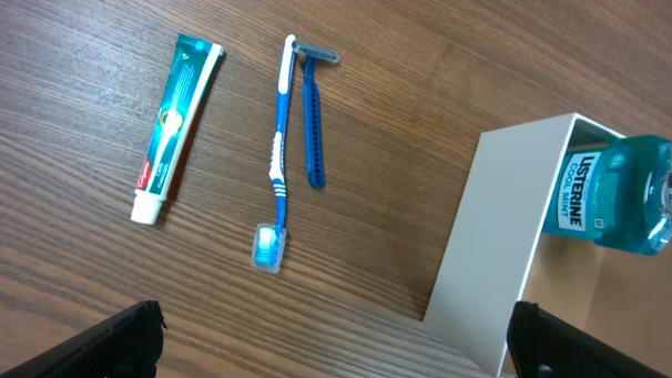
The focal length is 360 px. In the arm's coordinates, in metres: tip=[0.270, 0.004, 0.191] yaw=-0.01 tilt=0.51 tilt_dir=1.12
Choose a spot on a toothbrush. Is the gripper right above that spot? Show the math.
Toothbrush: pixel (272, 234)
Going straight down, the gripper lands at: (279, 235)
Offset right in the picture ≈ -0.005 m
Offset up in the picture ≈ 0.000 m
Picture right, in the arm's axes = (cos(yaw), sin(yaw)) = (cos(-0.01), sin(-0.01)) = (1.000, -0.010)
Picture up, in the arm's axes = (-sin(yaw), cos(yaw)) = (0.010, 1.000)
Move = offset right × picture right + offset up × picture up = -0.005 × (1.000, -0.010) + 0.000 × (0.010, 1.000) = (-0.005, 0.000) m
New position = tip + move = (0.270, 0.004) + (-0.005, 0.000) = (0.265, 0.004) m
Distance to move = √((-0.005)² + 0.000²) = 0.005 m
Lined up (within 0.02 m)? 0.005 < 0.02, so yes
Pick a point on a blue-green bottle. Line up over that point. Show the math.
Blue-green bottle: pixel (621, 197)
Going straight down, the gripper lands at: (279, 235)
Offset right in the picture ≈ 0.203 m
Offset up in the picture ≈ 0.032 m
Picture right, in the arm's axes = (cos(yaw), sin(yaw)) = (cos(-0.01), sin(-0.01)) = (1.000, -0.010)
Picture up, in the arm's axes = (-sin(yaw), cos(yaw)) = (0.010, 1.000)
Move = offset right × picture right + offset up × picture up = 0.203 × (1.000, -0.010) + 0.032 × (0.010, 1.000) = (0.203, 0.030) m
New position = tip + move = (0.270, 0.004) + (0.203, 0.030) = (0.473, 0.034) m
Distance to move = √(0.203² + 0.030²) = 0.205 m
Lined up already (within 0.02 m)? 0.205 ≥ 0.02, so no
